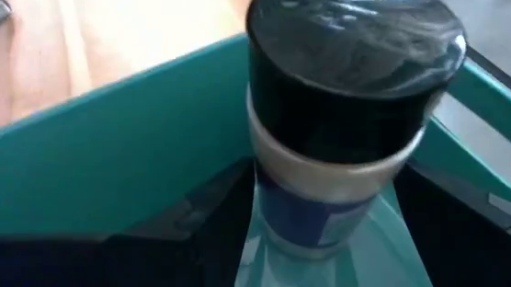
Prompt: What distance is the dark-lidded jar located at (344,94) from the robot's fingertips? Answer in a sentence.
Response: The Euclidean distance from the gripper fingertips to the dark-lidded jar located at (344,94) is 0.060 m.

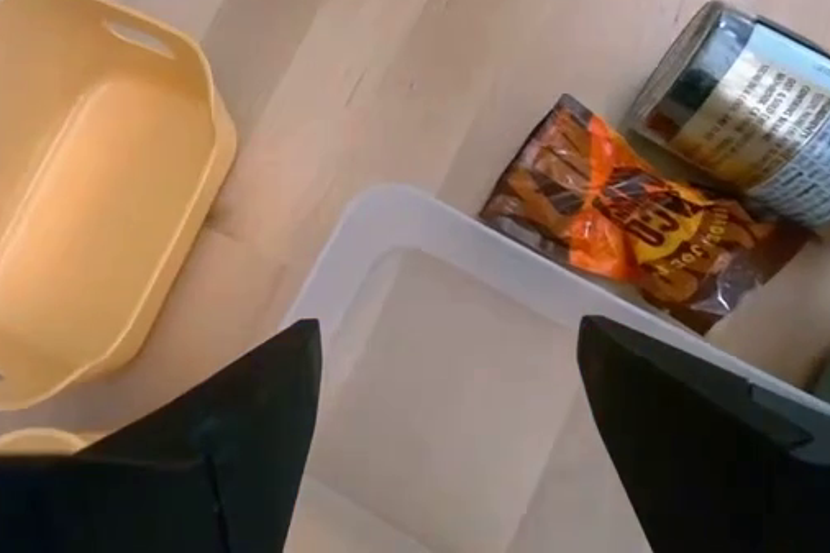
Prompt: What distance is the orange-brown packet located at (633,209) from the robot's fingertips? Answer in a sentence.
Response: The Euclidean distance from the gripper fingertips to the orange-brown packet located at (633,209) is 0.151 m.

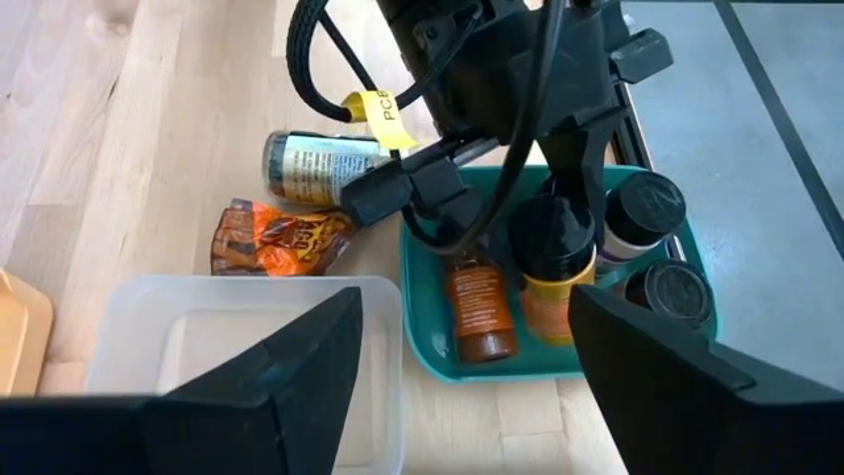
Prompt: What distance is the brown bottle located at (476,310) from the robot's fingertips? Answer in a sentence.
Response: The Euclidean distance from the gripper fingertips to the brown bottle located at (476,310) is 0.202 m.

